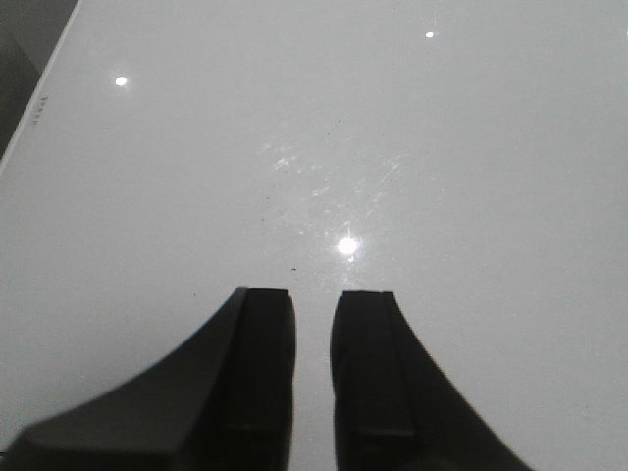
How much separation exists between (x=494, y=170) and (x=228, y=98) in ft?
0.827

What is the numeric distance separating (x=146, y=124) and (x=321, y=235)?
22.0cm

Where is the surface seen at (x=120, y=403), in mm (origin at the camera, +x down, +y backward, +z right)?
(27, -70, -28)

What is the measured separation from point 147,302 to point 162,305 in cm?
1.2

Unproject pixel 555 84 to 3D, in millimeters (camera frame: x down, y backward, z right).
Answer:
(-108, -406, 202)

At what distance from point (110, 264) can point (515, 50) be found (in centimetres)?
39.2

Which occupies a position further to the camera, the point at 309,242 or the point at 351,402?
the point at 309,242

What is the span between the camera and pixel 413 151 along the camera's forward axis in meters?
0.388

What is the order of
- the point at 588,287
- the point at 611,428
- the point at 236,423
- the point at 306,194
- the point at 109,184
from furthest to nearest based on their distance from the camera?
the point at 109,184 → the point at 306,194 → the point at 588,287 → the point at 611,428 → the point at 236,423

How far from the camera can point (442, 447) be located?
0.219 feet

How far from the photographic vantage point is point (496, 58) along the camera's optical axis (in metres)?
0.437

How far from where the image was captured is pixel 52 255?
384mm

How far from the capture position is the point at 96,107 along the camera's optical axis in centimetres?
48.6

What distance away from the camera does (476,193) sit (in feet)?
1.168

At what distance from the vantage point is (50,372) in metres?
0.326

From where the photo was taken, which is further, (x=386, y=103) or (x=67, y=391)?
(x=386, y=103)

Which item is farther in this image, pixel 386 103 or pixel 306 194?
pixel 386 103

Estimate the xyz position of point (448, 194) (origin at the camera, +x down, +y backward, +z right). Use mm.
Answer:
(-14, -360, 100)

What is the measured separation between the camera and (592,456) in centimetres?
25.2

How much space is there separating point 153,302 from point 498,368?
23.3 centimetres

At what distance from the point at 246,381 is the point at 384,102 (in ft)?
1.225

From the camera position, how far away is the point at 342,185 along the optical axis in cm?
38.0

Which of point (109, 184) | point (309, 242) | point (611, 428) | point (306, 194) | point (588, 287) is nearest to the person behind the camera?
point (611, 428)
